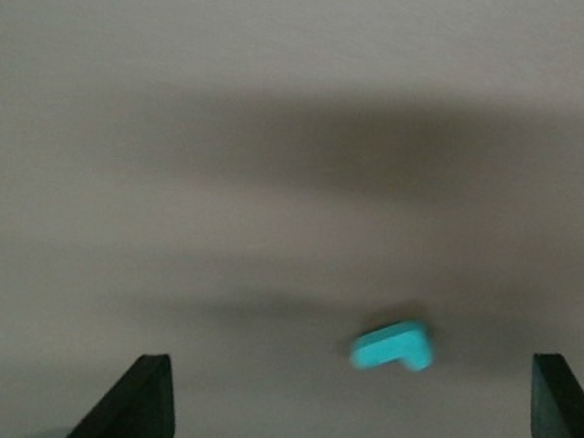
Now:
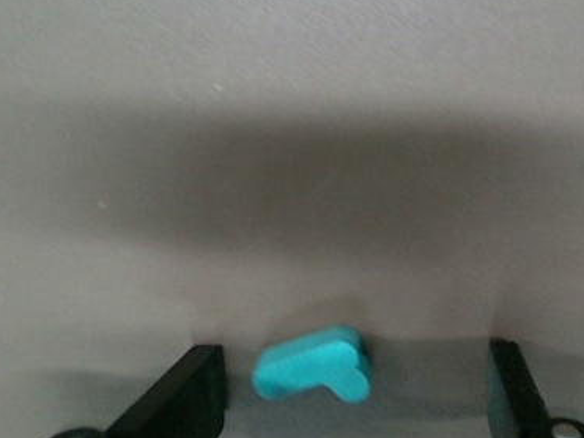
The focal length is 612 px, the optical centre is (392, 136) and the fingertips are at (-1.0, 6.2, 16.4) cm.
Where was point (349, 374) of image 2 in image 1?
[418, 352]
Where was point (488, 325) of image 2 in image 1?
[524, 309]
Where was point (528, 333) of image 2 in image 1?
[556, 318]
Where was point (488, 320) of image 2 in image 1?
[523, 304]
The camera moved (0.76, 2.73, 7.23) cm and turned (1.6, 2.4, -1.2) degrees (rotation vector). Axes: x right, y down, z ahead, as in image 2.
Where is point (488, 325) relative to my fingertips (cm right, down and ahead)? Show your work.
In image 1: (524, 309)
Lens distortion: too large to triangulate
Depth ≈ 14.7 cm
Right of the camera = (x - centre x) · depth / focal length = (488 - 392) · 14.7 / 612 = 2.3 cm
Down from the camera = (y - centre y) · depth / focal length = (325 - 136) · 14.7 / 612 = 4.5 cm
From the fingertips = (right, down, depth) - fingertips = (2.3, 4.5, 14.7) - (-1.0, 6.2, 16.4) = (3.3, -1.7, -1.7) cm
Between the fingers? maybe
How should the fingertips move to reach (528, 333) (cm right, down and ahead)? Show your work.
In image 1: (556, 318)
Lens distortion: small
Without the rotation = (556, 318) rotated by (-1.6, -2.4, 1.2) degrees = (526, 338)
Disparity in y = 338 - 333 = 5 px, too small to triangulate
Depth ≈ 14.8 cm
Right of the camera = (x - centre x) · depth / focal length = (528 - 392) · 14.8 / 612 = 3.3 cm
Down from the camera = (y - centre y) · depth / focal length = (333 - 136) · 14.8 / 612 = 4.8 cm
From the fingertips = (right, down, depth) - fingertips = (3.3, 4.8, 14.8) - (-1.0, 6.2, 16.4) = (4.3, -1.4, -1.6) cm
Between the fingers? maybe
